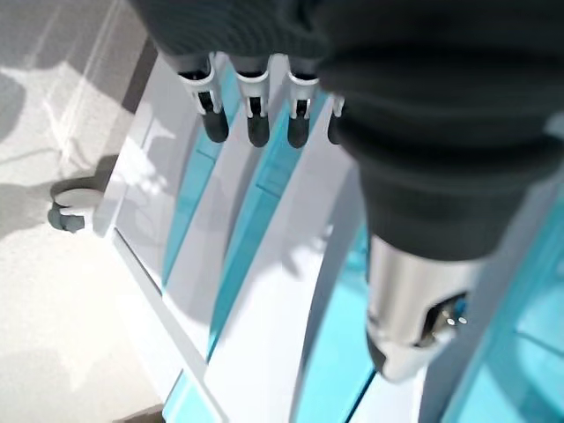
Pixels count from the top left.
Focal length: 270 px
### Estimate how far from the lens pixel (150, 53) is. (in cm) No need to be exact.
about 54 cm

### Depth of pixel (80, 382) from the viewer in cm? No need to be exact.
about 70 cm

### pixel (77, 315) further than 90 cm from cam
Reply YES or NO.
NO

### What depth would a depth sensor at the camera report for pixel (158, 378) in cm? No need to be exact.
about 34 cm

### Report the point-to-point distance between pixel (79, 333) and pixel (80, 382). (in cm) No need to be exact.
about 16 cm

